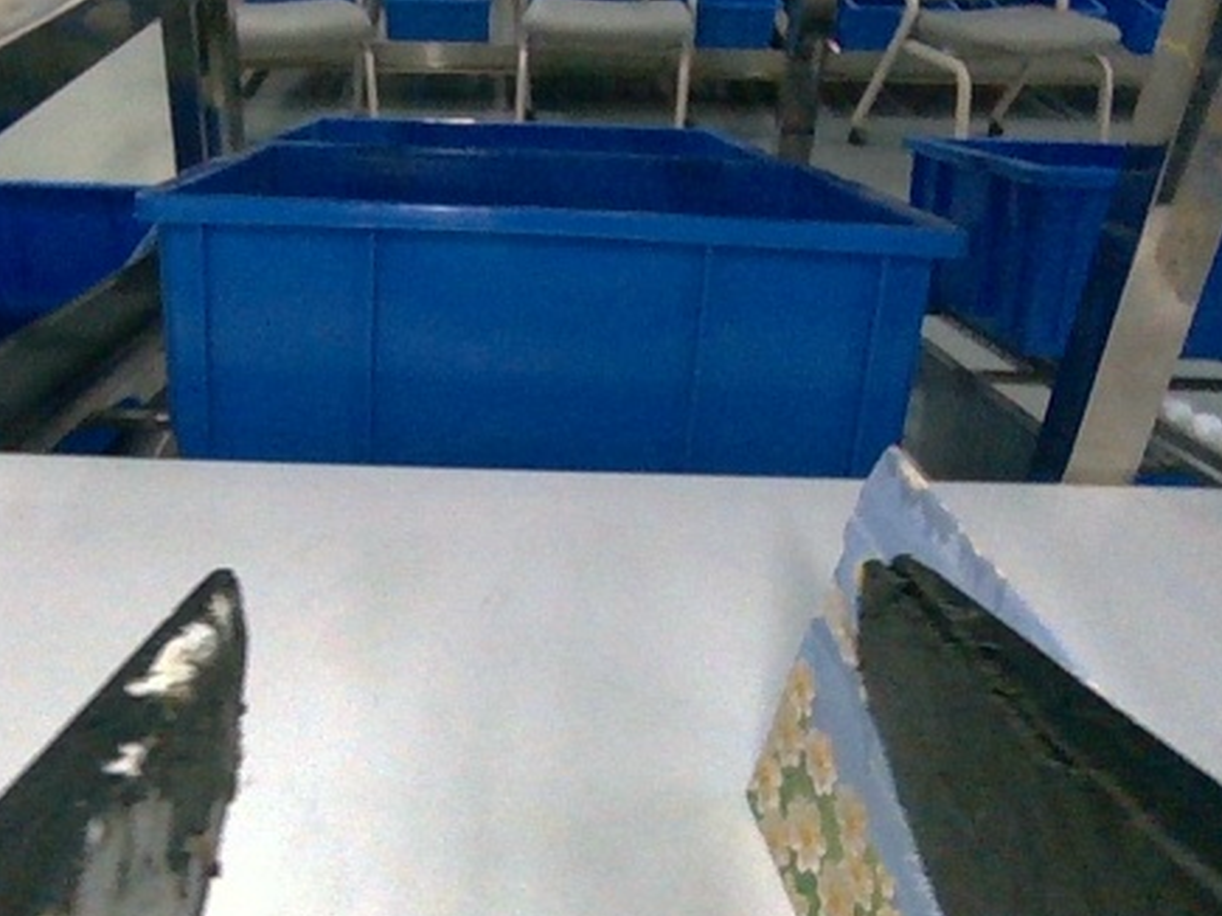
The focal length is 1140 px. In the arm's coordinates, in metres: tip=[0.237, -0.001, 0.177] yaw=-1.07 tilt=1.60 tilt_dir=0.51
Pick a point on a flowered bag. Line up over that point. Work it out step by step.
Flowered bag: pixel (835, 869)
Where the gripper would land: below the image
Gap right in the image ≈ 0.108 m
Gap up in the image ≈ 0.152 m
Image right, in the arm's axes = (cos(yaw), sin(yaw)) = (cos(-1.07), sin(-1.07)) = (0.480, -0.877)
Image up, in the arm's axes = (-sin(yaw), cos(yaw)) = (0.877, 0.480)
Move = gap right × image right + gap up × image up = 0.108 × (0.480, -0.877) + 0.152 × (0.877, 0.480) = (0.185, -0.022) m
Target = tip + move = (0.237, -0.001) + (0.185, -0.022) = (0.422, -0.023) m
Length of the move = √(0.185² + (-0.022)²) = 0.186 m
Lined up before moving (within 0.02 m)? 0.186 ≥ 0.02, so no
